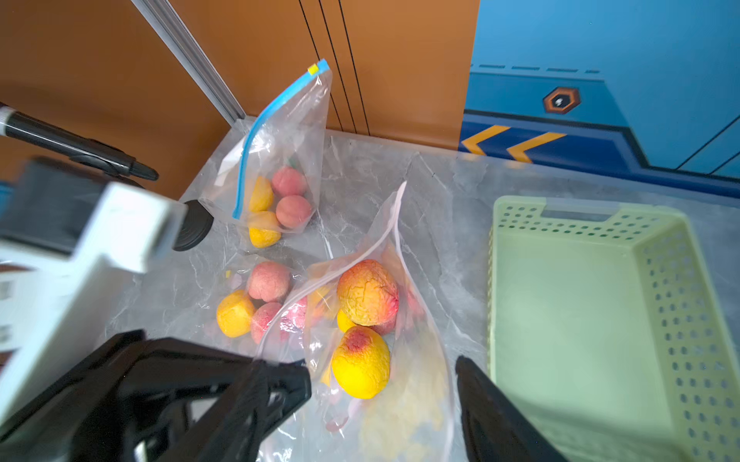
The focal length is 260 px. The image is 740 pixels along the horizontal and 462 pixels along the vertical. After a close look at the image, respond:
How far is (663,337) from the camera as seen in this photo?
313mm

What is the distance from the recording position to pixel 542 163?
0.49 metres

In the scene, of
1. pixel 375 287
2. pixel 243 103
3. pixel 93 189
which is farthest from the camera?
pixel 243 103

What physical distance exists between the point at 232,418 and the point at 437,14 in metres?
0.45

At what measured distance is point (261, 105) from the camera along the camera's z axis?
690 millimetres

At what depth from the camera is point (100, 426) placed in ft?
0.29

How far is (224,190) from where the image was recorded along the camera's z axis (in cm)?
34.7

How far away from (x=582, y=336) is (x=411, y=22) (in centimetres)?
47.0

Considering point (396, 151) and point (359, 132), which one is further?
point (359, 132)

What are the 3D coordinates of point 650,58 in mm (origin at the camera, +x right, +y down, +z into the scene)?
(347, -187, 311)

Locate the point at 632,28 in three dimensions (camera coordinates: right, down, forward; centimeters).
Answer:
(31.0, -21.0, 29.6)

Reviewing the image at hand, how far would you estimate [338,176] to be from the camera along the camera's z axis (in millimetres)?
556

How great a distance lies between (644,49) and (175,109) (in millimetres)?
837

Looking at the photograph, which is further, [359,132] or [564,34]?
[359,132]

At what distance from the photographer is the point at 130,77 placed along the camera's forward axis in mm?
525

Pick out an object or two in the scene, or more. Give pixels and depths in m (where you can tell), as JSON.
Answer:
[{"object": "mostly yellow peach", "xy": [360, 362], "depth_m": 0.267}, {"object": "clear zip-top bag", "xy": [416, 359]}, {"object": "pale green perforated plastic basket", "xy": [681, 320]}]

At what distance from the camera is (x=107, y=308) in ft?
0.39

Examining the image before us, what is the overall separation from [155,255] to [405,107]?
48.8 cm
